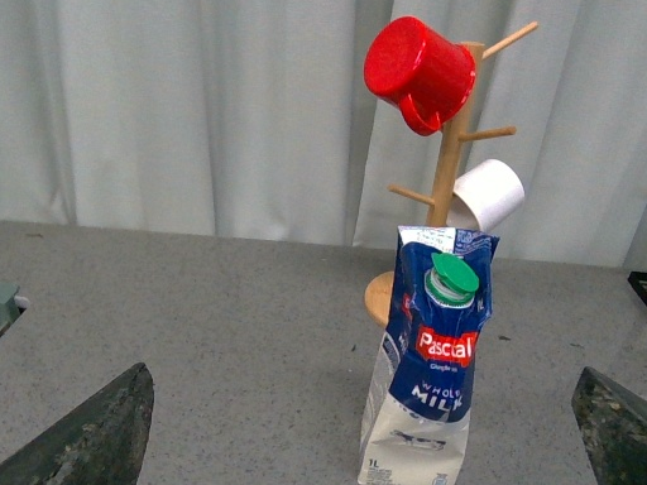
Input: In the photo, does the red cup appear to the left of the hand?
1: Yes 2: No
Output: 2: No
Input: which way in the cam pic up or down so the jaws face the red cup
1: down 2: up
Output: 2: up
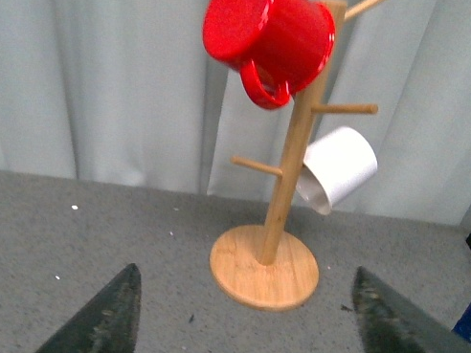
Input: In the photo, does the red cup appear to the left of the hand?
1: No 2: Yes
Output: 1: No
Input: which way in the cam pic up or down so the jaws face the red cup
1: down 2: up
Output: 2: up
